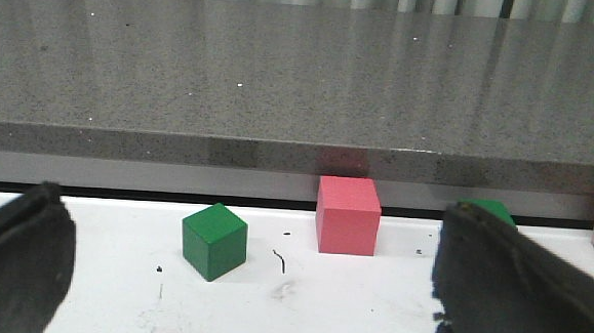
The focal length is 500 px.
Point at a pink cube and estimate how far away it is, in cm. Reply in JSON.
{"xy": [349, 212], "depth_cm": 51.9}
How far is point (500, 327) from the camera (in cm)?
8.2
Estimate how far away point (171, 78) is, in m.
0.710
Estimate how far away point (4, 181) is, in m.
0.618
